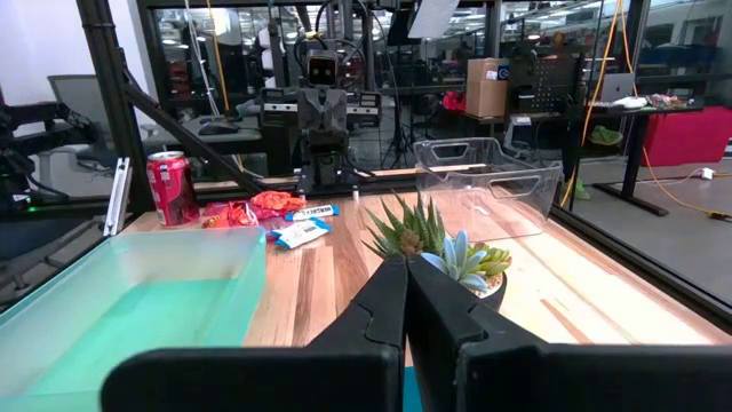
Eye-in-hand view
Q1. From the camera's point of view, how much farther is point [612, 195] than point [80, 242]?
[a] 13 feet
[b] 9 feet
[c] 6 feet
A1. [b] 9 feet

Q2. Report the depth value at point [507, 116].
[a] 8 feet
[b] 4 feet
A2. [a] 8 feet

Q3. What is the distance between the camera and point [496, 34]?
[a] 6 feet
[b] 21 feet
[c] 11 feet
A3. [c] 11 feet

Q4. How far away does point [531, 52] sit from the point where this was shot?
[a] 5 feet
[b] 7 feet
A4. [b] 7 feet

Q5. what depth is point [553, 234] at
[a] 3 feet
[b] 5 feet
[c] 2 feet
[d] 8 feet
A5. [c] 2 feet

Q6. From the viewpoint of this shot, is point [641, 268] under 0.72 feet away?
[a] Yes
[b] No
A6. [b] No

